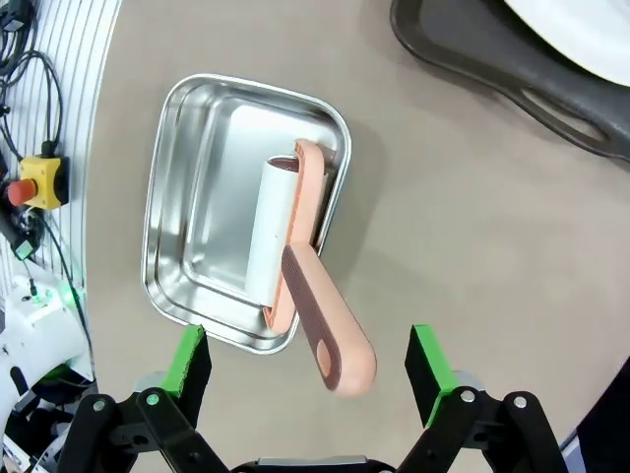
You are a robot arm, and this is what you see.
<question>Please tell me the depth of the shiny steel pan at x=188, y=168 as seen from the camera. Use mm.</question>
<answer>267 millimeters</answer>
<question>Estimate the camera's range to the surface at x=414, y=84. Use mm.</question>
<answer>231 millimeters</answer>
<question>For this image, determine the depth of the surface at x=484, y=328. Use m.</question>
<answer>0.278 meters</answer>
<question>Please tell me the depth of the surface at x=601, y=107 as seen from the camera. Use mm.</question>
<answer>202 millimeters</answer>
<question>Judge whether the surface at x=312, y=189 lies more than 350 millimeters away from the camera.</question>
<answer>Nope</answer>
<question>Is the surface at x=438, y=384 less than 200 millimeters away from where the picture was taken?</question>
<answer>Yep</answer>
